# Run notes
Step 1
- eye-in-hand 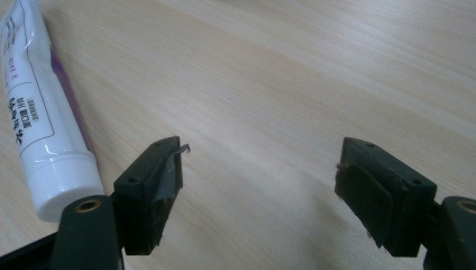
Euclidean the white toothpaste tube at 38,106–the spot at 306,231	148 mm
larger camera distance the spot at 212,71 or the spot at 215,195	the spot at 212,71
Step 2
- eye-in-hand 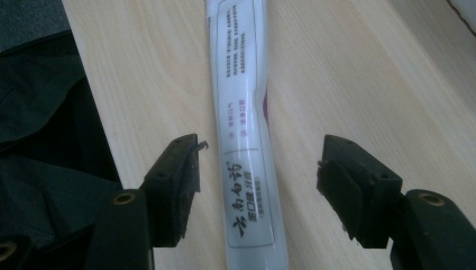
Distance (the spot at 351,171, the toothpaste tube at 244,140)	54 mm
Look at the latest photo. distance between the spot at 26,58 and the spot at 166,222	336 mm
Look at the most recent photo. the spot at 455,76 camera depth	163 mm
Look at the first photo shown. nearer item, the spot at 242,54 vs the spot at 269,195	the spot at 269,195
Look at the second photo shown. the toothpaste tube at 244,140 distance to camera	119 mm
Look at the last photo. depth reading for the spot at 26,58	286 mm
